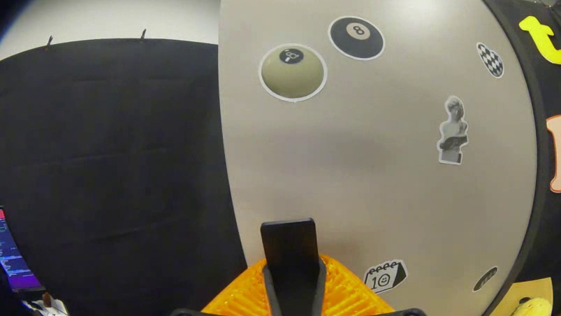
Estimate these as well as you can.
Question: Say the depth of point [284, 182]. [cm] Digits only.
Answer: 13.5

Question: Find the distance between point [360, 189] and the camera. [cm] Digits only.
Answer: 13.3

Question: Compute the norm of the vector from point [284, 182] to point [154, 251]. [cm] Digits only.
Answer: 61.2

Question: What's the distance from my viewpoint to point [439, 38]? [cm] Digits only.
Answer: 12.9

